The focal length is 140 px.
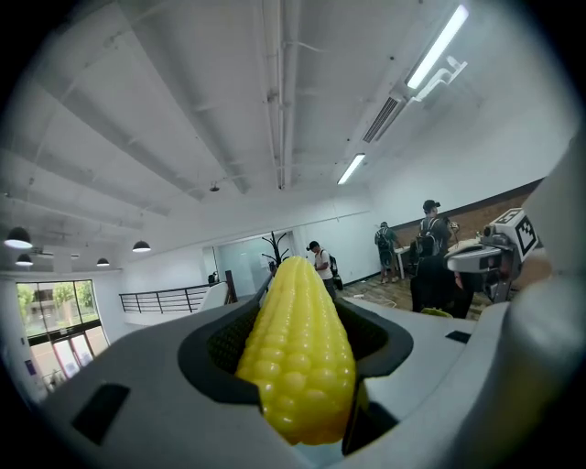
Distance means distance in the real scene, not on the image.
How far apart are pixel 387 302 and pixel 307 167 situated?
365.3 cm

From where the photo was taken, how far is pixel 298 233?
4132 mm

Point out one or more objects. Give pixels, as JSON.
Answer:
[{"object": "yellow corn cob", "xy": [298, 353]}]

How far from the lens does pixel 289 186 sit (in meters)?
3.989

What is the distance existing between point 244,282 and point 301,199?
3.584 meters

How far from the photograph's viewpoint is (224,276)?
15.973 ft

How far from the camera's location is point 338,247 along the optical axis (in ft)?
13.484

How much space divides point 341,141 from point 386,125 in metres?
1.208

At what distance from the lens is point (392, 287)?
9.419ft

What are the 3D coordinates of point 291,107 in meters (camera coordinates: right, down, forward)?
(-0.024, -1.764, 1.524)

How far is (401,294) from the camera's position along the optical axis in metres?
2.384

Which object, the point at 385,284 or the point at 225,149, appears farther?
the point at 385,284

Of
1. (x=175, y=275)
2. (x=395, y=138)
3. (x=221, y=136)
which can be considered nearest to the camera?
(x=221, y=136)

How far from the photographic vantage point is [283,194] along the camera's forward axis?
4.166 meters

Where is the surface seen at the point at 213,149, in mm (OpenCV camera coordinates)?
(-1466, -1567, 2116)

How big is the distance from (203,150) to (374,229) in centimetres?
507.1

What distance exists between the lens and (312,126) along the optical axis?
2.089 meters

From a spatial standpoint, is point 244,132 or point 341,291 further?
point 341,291
